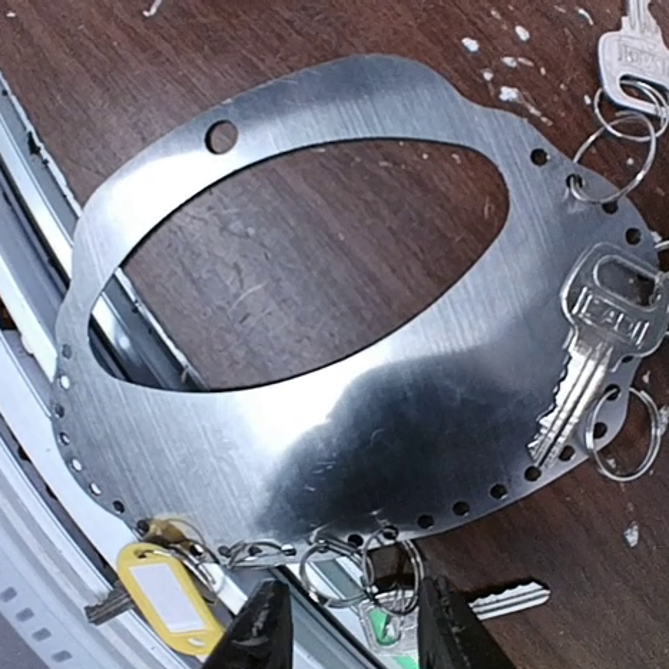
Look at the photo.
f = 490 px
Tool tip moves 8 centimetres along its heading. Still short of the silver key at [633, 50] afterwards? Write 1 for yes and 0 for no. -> 0
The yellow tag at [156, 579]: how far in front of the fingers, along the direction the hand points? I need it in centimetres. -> Roughly 2.3 centimetres.
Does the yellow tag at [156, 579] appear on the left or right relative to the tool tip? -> Left.
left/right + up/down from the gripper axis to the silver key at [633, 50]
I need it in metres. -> 0.067 metres to the right, 0.115 metres up.
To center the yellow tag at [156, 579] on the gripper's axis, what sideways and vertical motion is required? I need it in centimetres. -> 5.7 centimetres to the left, 2.7 centimetres down.
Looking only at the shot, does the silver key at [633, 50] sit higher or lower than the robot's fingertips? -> Higher.
